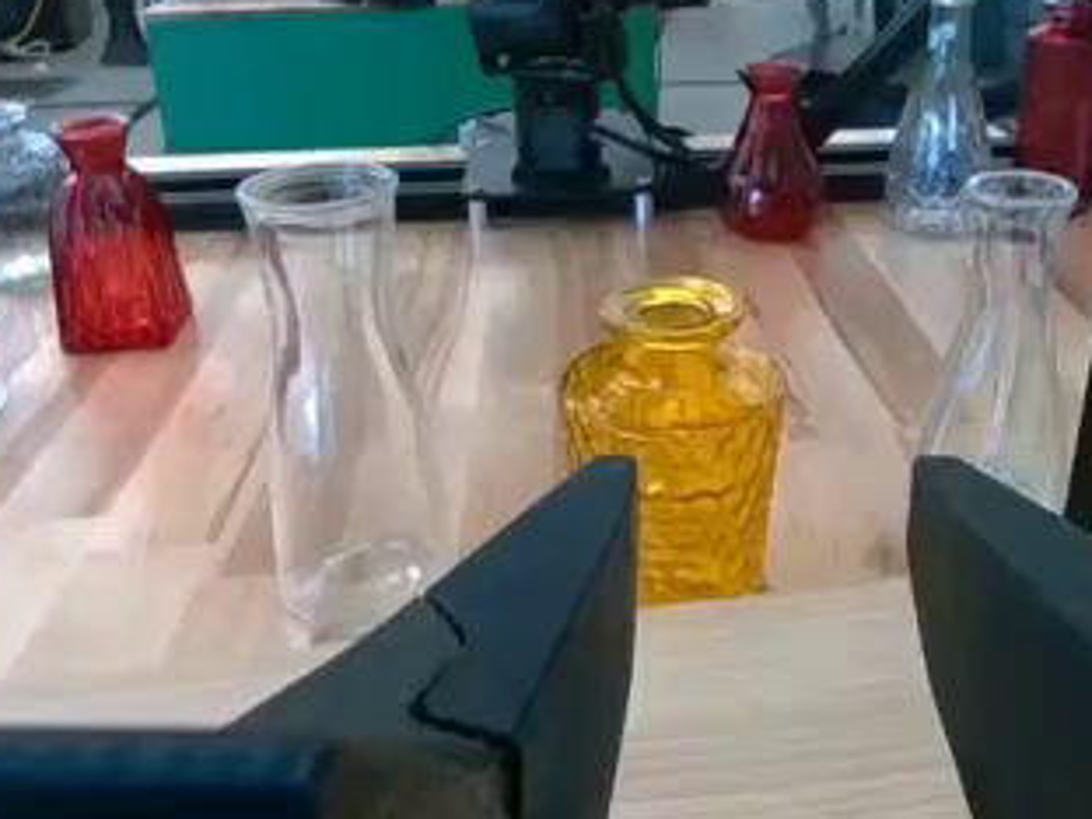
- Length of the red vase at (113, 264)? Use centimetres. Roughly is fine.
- 11 centimetres.
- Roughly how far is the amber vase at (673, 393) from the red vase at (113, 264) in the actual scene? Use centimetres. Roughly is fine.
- 35 centimetres.
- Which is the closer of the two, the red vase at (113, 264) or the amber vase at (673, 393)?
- The amber vase.
